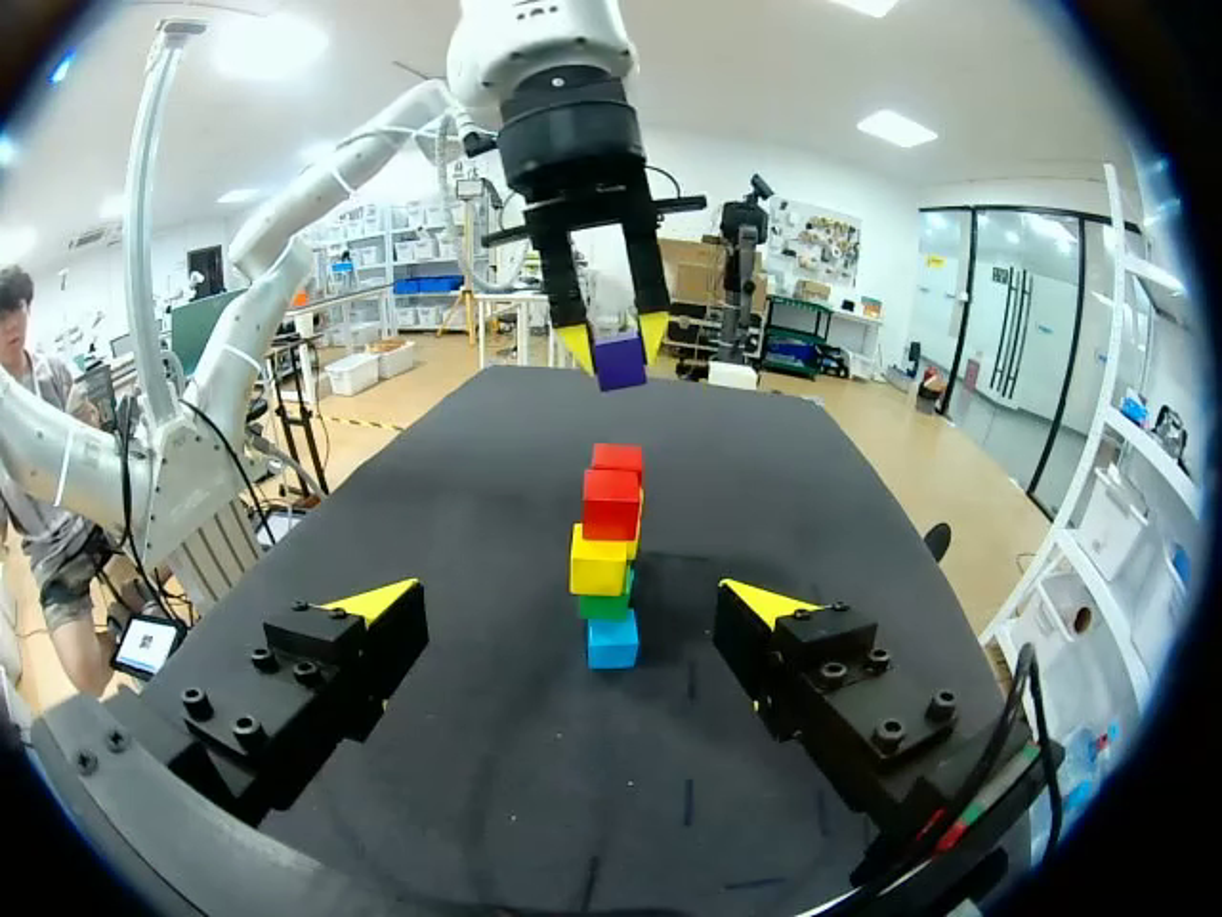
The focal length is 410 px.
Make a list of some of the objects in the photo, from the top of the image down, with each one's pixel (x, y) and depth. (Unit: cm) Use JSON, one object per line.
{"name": "white storage bin", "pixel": [361, 333], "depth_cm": 363.8}
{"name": "white storage bin", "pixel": [396, 362], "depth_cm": 321.6}
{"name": "white storage bin", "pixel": [356, 373], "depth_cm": 284.2}
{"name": "red cube", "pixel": [606, 455], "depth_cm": 25.0}
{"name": "red cube", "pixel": [610, 497], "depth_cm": 21.2}
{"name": "yellow cube", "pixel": [598, 568], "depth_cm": 21.3}
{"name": "green cube", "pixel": [592, 608], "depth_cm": 23.2}
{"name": "blue cube", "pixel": [611, 644], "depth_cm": 22.3}

